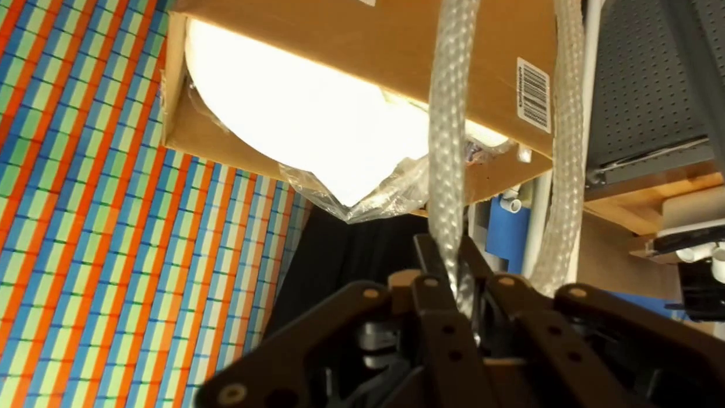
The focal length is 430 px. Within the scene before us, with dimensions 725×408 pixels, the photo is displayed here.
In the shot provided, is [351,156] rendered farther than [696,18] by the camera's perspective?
No

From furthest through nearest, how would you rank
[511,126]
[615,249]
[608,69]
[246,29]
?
[615,249] > [608,69] > [511,126] > [246,29]

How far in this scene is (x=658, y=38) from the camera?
3.440ft

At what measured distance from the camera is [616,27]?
3.750 ft

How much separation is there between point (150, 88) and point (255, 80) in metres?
0.389

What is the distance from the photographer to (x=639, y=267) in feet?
5.200

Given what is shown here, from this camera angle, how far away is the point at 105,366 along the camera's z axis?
0.613 metres

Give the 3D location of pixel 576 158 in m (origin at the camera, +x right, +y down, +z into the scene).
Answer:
(0.084, -0.018, 0.167)

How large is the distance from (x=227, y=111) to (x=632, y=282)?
1.642 meters

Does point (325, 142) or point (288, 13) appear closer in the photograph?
point (288, 13)

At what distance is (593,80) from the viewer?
108.5 centimetres

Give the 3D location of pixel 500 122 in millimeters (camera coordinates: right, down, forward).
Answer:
(135, -79, 416)

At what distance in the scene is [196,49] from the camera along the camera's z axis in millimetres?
408

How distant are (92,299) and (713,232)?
120.7 cm

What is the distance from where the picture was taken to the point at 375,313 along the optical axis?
115mm

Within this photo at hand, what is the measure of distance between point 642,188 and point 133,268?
1.106m

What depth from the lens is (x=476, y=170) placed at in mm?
591

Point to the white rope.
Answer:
(449,139)
